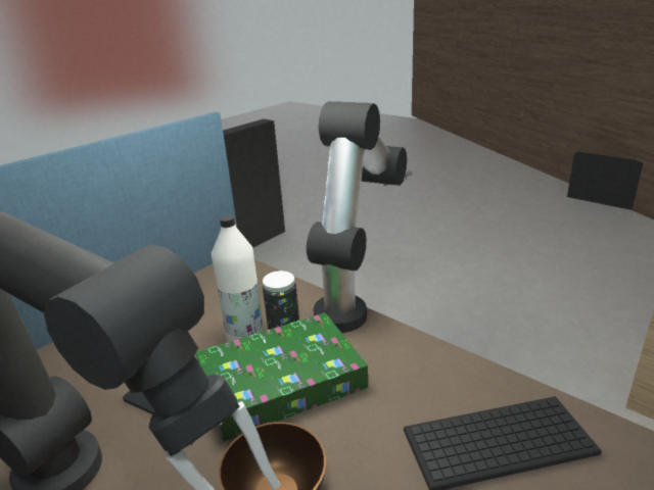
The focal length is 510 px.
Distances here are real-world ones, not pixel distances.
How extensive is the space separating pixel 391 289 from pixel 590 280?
0.99 metres

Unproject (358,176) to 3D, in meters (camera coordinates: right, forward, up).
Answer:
(0.068, 1.106, 0.151)

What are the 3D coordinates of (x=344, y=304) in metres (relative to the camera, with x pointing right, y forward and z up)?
(0.042, 1.180, -0.139)

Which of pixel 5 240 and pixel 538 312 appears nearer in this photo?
pixel 5 240

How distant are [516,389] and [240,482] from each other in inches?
21.69

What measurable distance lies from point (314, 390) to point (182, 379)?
47.8cm

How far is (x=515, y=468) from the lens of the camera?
2.693 ft

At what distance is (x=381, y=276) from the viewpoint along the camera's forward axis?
105.52 inches

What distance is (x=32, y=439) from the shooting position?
765mm

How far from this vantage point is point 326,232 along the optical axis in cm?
111.8

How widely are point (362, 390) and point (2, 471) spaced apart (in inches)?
25.99

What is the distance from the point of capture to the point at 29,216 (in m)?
1.10

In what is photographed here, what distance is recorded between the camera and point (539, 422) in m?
0.90

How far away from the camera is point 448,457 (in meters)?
0.84

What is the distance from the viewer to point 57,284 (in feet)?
1.70

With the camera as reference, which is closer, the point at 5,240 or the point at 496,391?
the point at 5,240

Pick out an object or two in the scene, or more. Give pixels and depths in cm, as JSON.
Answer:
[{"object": "jar", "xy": [280, 299], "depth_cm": 111.1}, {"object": "box", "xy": [286, 370], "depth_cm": 99.4}, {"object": "bottle", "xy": [236, 282], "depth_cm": 106.5}, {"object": "keyboard", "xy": [498, 443], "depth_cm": 86.4}]

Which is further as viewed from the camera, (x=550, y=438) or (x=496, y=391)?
(x=496, y=391)
